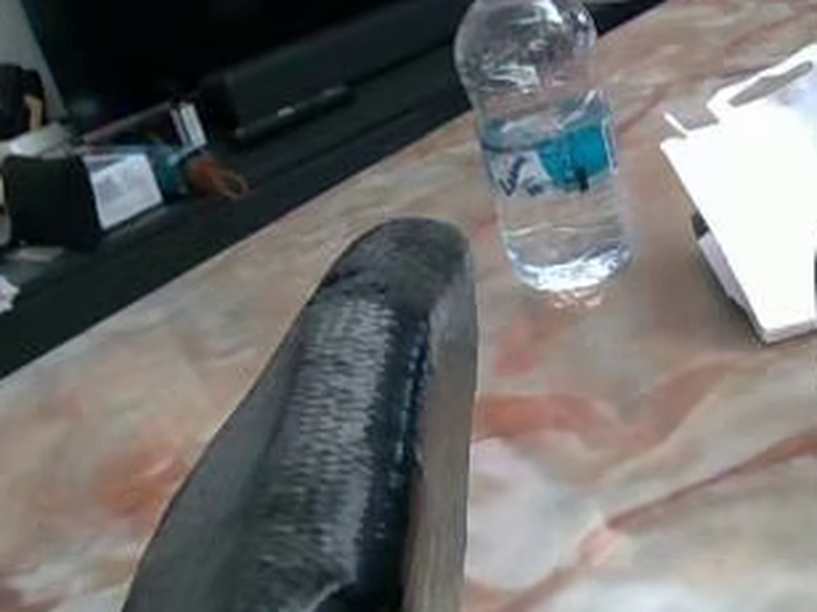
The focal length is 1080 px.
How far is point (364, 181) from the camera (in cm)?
63.8
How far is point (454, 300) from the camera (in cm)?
8.0
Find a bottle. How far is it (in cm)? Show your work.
Pixel: (529, 35)
Endpoints: (478, 120), (603, 96)
Span in pixels = sqrt((603 - 478)**2 + (120 - 96)**2) = 127 px
Real span ~ 4.7 cm
Depth = focal length * real span / span in pixels = 1080 * 4.7 / 127 = 40.0 cm
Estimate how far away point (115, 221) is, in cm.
118.8
